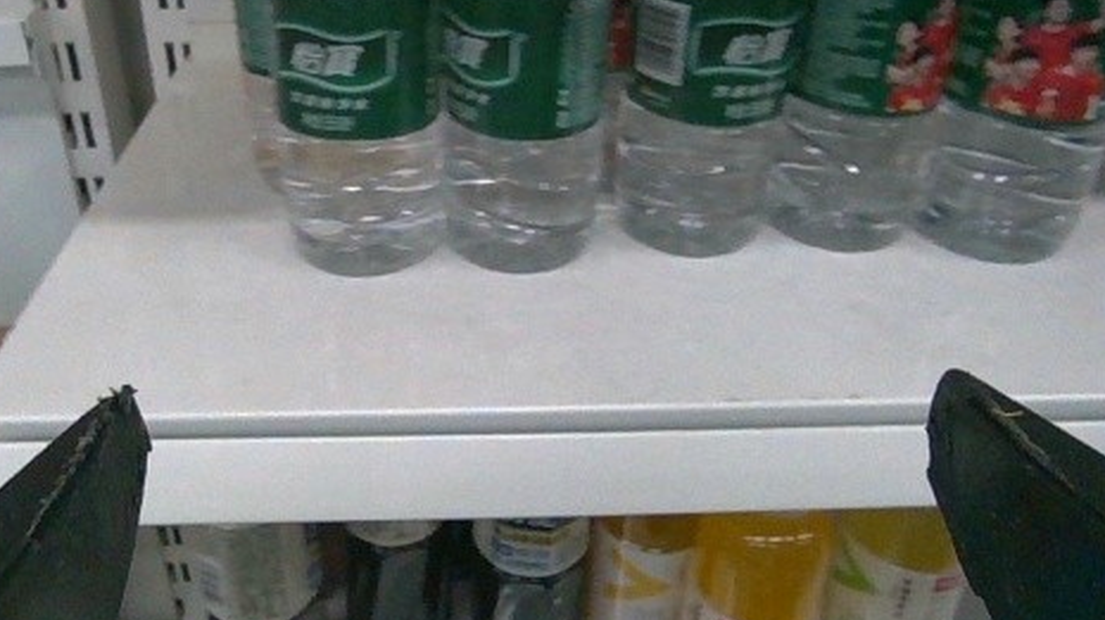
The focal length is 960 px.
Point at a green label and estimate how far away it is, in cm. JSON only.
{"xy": [526, 55], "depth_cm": 33.1}
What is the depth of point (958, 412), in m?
0.095
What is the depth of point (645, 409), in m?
0.310
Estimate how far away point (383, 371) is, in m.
0.329
